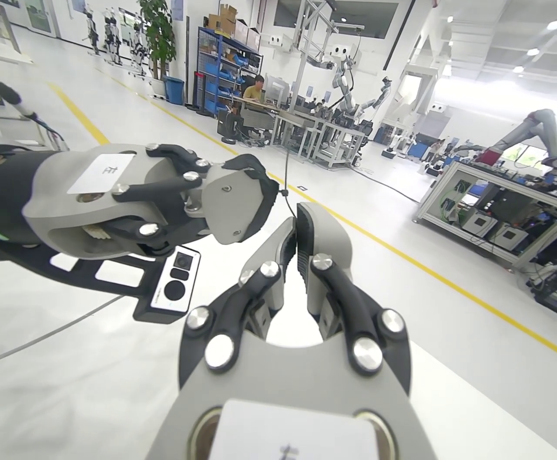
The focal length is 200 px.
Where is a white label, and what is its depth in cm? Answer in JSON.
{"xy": [250, 430], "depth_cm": 4.2}
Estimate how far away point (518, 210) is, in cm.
235.2
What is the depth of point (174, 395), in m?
0.223
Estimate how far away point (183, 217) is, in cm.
11.3
